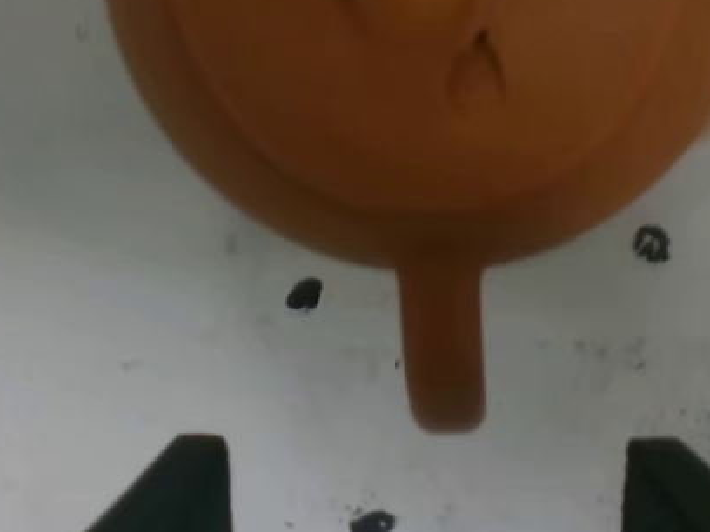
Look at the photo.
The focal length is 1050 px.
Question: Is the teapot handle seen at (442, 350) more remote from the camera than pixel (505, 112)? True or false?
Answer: True

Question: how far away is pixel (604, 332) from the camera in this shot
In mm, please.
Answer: 207mm

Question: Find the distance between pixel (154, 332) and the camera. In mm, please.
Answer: 237mm

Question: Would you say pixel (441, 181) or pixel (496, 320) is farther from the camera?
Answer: Pixel (496, 320)

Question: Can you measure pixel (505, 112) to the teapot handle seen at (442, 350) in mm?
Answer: 37mm

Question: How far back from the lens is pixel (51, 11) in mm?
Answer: 208mm

